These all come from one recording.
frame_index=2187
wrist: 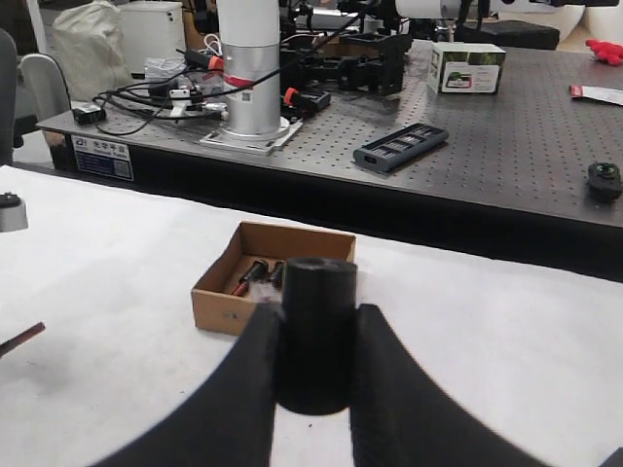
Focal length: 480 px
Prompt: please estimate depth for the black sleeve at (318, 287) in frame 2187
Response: That's 10.8 centimeters.

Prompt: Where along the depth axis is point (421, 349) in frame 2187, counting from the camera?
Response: 48.8 centimeters, roughly.

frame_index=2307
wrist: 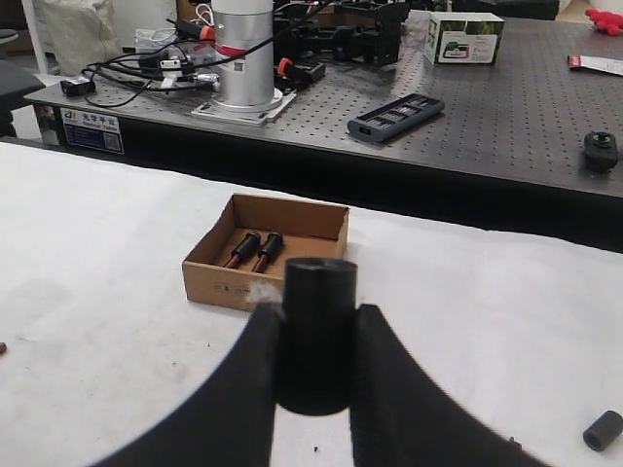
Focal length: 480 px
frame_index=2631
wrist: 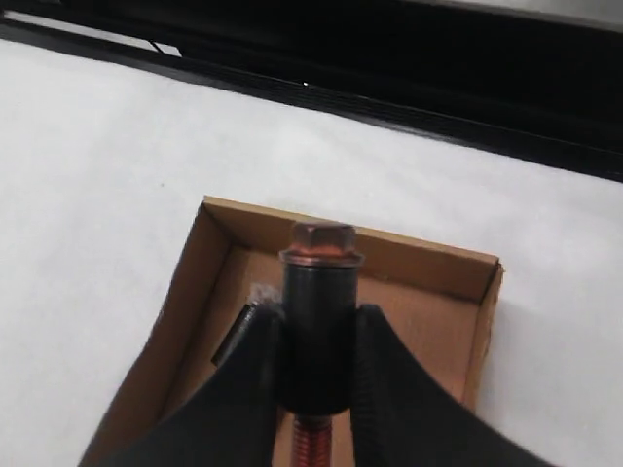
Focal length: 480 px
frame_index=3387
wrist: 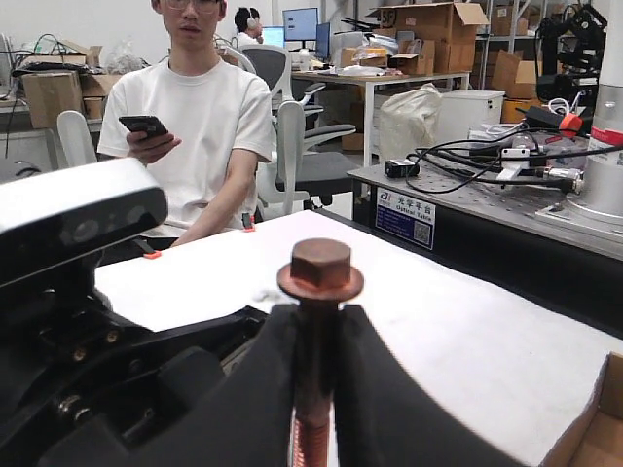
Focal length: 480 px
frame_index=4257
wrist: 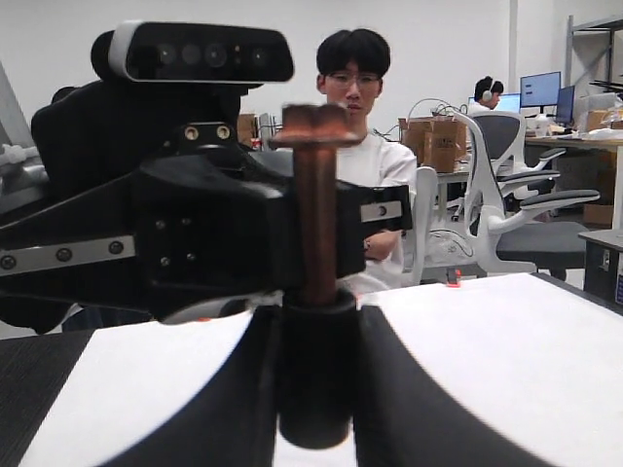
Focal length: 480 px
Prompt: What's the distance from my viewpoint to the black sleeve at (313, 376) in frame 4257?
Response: That's 9.9 centimeters.

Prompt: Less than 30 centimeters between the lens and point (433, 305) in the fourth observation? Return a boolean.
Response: false

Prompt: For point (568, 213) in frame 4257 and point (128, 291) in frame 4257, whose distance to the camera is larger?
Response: The more distant is point (568, 213) in frame 4257.

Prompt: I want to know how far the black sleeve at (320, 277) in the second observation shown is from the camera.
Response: Roughly 10.9 centimeters from the viewpoint.

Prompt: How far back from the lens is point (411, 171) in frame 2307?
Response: About 67.3 centimeters from the camera.

